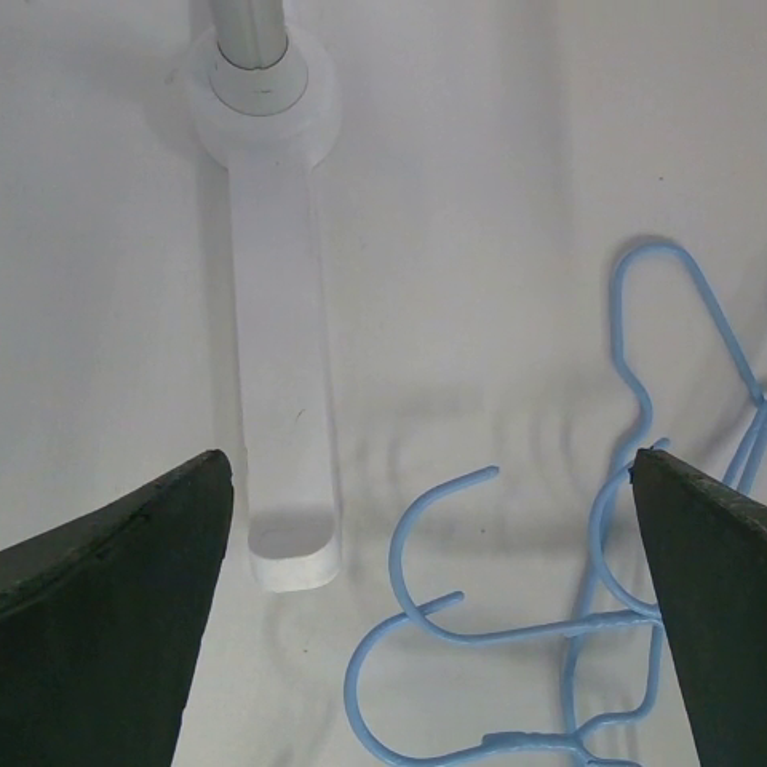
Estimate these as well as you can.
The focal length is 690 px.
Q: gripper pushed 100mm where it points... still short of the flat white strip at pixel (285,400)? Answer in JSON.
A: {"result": false}
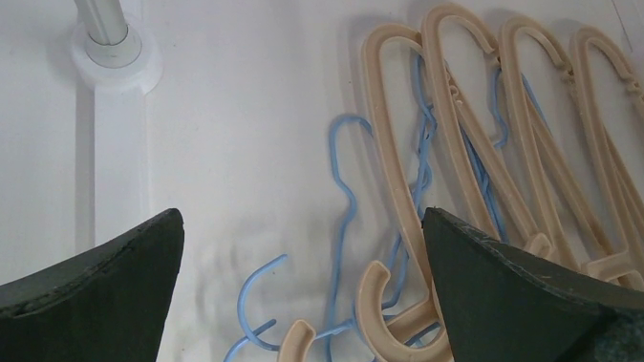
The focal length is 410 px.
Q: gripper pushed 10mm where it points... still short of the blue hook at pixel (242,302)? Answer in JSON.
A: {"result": true}
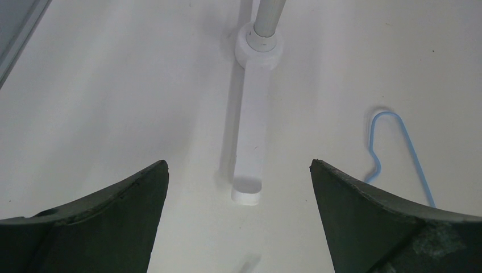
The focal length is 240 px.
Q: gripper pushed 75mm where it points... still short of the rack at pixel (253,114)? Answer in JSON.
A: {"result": true}
